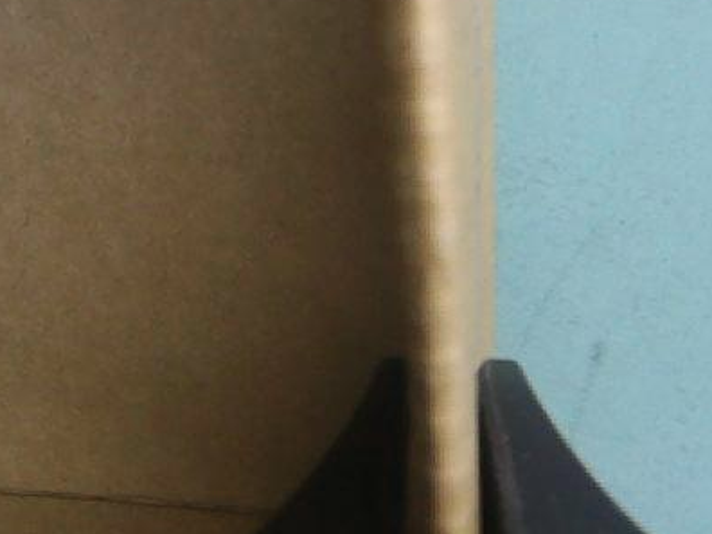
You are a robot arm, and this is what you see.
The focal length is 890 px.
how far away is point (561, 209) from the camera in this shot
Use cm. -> 39.2 cm
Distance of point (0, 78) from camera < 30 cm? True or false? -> true
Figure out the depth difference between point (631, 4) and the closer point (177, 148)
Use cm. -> 22.4 cm
